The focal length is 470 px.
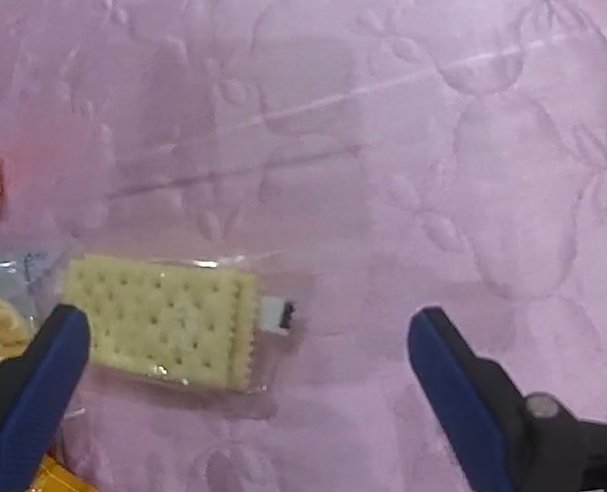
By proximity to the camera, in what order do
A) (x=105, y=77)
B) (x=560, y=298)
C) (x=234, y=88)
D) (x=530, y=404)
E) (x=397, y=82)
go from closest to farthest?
(x=530, y=404) < (x=560, y=298) < (x=397, y=82) < (x=234, y=88) < (x=105, y=77)

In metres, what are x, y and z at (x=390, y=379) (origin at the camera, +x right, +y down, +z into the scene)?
(0.030, 0.045, 0.151)

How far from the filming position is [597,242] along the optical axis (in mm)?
139

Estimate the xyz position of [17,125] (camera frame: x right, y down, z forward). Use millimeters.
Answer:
(-170, -69, 231)

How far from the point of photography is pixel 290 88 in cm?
18.4

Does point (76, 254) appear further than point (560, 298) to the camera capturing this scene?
Yes

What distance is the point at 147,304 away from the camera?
0.167 m

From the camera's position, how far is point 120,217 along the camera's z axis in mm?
195

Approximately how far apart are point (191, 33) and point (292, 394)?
0.173 m

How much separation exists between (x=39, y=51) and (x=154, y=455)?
0.811 feet

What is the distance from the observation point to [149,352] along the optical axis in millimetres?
163

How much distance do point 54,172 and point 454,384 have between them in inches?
8.34

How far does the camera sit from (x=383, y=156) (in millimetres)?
168

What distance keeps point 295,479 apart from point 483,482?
95 mm

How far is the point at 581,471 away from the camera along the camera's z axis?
60 mm

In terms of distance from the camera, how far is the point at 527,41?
0.158 metres

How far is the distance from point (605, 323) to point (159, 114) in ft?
0.670

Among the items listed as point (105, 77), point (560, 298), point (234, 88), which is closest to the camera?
point (560, 298)

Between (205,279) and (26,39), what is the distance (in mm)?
229

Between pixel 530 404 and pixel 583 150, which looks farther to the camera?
pixel 583 150

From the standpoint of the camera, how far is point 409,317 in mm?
154

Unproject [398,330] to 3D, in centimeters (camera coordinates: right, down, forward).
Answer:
(3.2, 2.9, 15.4)

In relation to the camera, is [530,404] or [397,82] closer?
[530,404]
